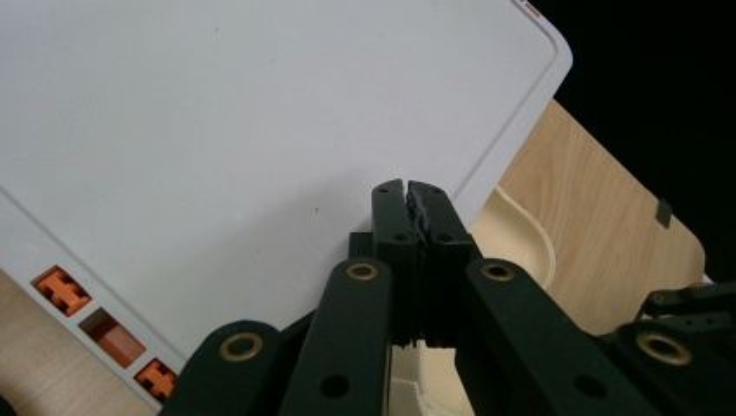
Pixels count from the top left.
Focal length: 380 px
Operator: How far is the spot at x=422, y=92 from where the picture was taken? Give it in cm.
Robot: 14.6 cm
Operator: How far does the camera sit from the spot at x=162, y=37? Give it in cm.
Robot: 11.0 cm
Operator: Distance of the spot at x=245, y=203 relative to the spot at x=223, y=276? Give it in cm.
Robot: 2.0 cm
Operator: Under 6 cm from the camera, the spot at x=181, y=330? Reply YES or NO.
Robot: NO
Operator: Roughly how far is the spot at x=223, y=193 from the spot at x=316, y=236 in the actual scene? Give it in cm.
Robot: 2.7 cm
Operator: Has the spot at x=223, y=193 got more than 20 cm of space between it and the camera? Reply YES or NO.
Robot: NO
Operator: What's the distance from my viewpoint to the spot at x=245, y=203? Give it in cm.
Robot: 10.1 cm
Operator: Say the depth of the spot at x=316, y=236. Give it in cm.
Robot: 10.5 cm
